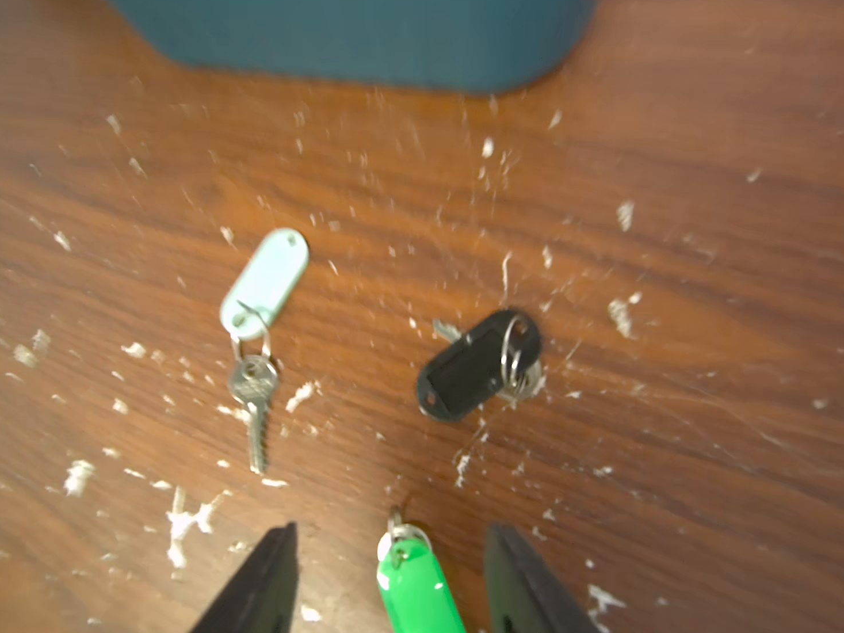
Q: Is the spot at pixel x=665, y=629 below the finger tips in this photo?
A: Yes.
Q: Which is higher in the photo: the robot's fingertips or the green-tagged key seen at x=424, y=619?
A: The robot's fingertips are higher in the photo.
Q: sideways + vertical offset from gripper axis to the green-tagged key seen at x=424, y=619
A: It's 0.6 in right and 1.8 in down in the gripper's frame.
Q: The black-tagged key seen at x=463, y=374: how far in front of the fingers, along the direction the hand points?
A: Looks like 2.2 in.
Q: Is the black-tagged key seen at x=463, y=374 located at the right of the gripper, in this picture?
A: yes
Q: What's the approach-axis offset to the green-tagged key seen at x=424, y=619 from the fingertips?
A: It's 0.4 in.
